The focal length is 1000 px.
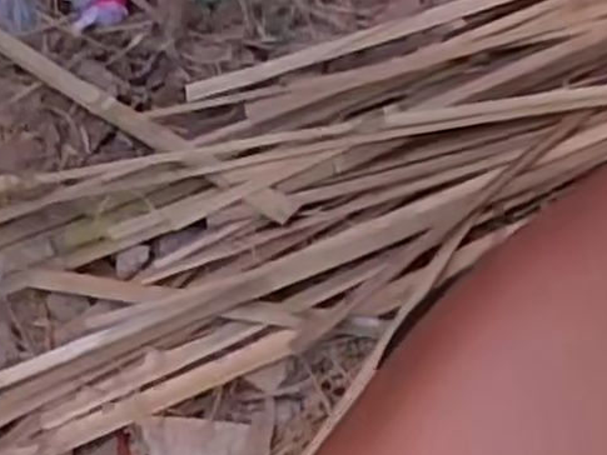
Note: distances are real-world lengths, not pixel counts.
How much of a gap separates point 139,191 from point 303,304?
192 millimetres

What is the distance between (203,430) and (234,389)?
0.169 ft

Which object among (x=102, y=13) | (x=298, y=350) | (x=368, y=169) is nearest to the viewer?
(x=298, y=350)

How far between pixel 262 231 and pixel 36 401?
0.244 meters

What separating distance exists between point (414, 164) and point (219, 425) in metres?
0.298

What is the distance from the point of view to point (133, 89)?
1.121 meters

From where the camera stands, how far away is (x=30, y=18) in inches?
46.37

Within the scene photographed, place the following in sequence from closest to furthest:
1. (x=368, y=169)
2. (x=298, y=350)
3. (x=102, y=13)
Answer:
1. (x=298, y=350)
2. (x=368, y=169)
3. (x=102, y=13)

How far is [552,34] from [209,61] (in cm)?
37.8

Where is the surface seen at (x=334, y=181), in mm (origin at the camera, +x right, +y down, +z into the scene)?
(29, -42, 922)

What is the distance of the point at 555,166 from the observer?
36.41 inches

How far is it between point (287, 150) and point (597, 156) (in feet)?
0.950

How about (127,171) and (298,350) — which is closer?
(298,350)

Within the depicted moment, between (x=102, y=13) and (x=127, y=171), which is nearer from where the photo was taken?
(x=127, y=171)

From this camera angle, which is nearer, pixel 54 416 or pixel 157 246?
pixel 54 416

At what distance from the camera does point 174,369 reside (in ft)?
2.828

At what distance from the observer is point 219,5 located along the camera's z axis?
1.154m

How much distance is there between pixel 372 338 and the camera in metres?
0.860

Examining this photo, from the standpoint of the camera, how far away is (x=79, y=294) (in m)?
0.915

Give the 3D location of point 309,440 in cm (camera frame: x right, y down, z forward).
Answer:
(0.5, 17.3, 81.0)

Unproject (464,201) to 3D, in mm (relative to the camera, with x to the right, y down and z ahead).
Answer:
(147, -23, 908)

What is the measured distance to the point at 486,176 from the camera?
0.916 metres

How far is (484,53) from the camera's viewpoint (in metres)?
0.999
